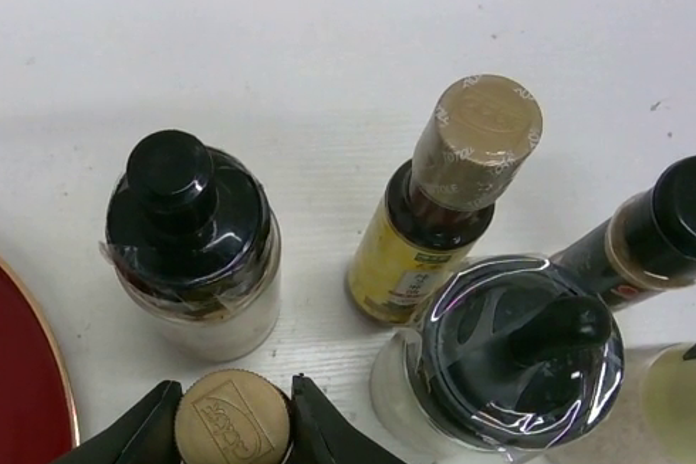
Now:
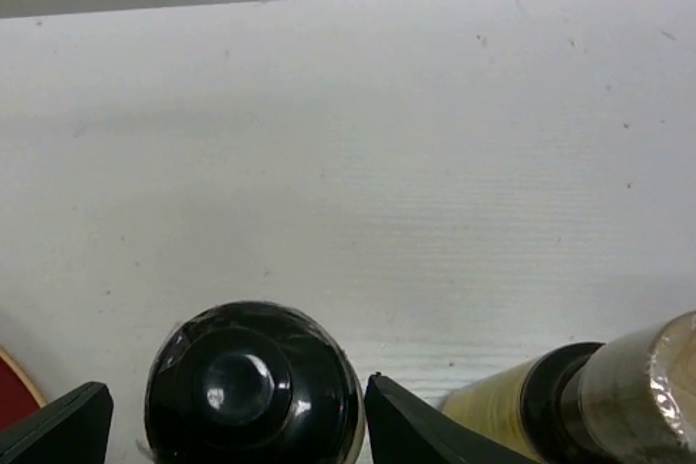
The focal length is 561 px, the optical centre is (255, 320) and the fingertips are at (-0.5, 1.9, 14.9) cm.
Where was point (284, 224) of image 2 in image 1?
[217, 129]
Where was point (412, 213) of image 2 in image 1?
[323, 114]
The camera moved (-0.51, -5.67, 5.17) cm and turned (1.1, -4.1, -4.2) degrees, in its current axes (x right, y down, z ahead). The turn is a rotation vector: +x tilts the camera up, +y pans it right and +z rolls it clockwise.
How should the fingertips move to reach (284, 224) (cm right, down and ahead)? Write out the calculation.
Same point in image 1: (217, 129)
Lens distortion: small
With the camera's turn undone = (217, 129) rotated by (-1.1, 4.1, 4.2) degrees = (271, 140)
Disparity in y = 140 - 224 = -84 px
Pixels from centre = 140 - 320 = -180 px
Depth = (focal length * move down - pixels from centre * move ahead) / disparity = (561 * (-5.67) - (-180) * 5.17) / (-84) = (-3180.87 - (-930.6)) / (-84) = -2250.27 / (-84) = 26.8 cm
Right of the camera = (x - centre x) * depth / focal length = (284 - 255) * 26.8 / 561 = 1.4 cm
Down from the camera = (y - centre y) * depth / focal length = (224 - 320) * 26.8 / 561 = -4.6 cm
From the fingertips = (right, down, depth) - fingertips = (1.4, -4.6, 26.8) - (-0.5, 1.9, 14.9) = (1.9, -6.5, 11.9) cm
Between the fingers? no
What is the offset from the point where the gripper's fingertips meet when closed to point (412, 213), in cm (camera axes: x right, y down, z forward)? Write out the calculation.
Same point in image 1: (323, 114)
Lens distortion: small
With the camera's turn undone = (323, 114) rotated by (-1.1, 4.1, 4.2) degrees = (378, 131)
Disparity in y = 131 - 213 = -82 px
Pixels from centre = 131 - 320 = -189 px
Depth = (focal length * move down - pixels from centre * move ahead) / disparity = (561 * (-5.67) - (-189) * 5.17) / (-82) = (-3180.87 - (-977.13)) / (-82) = -2203.74 / (-82) = 26.9 cm
Right of the camera = (x - centre x) * depth / focal length = (412 - 255) * 26.9 / 561 = 7.5 cm
Down from the camera = (y - centre y) * depth / focal length = (213 - 320) * 26.9 / 561 = -5.1 cm
From the fingertips = (right, down, depth) - fingertips = (7.5, -5.1, 26.9) - (-0.5, 1.9, 14.9) = (8.0, -7.0, 12.0) cm
Between the fingers? no
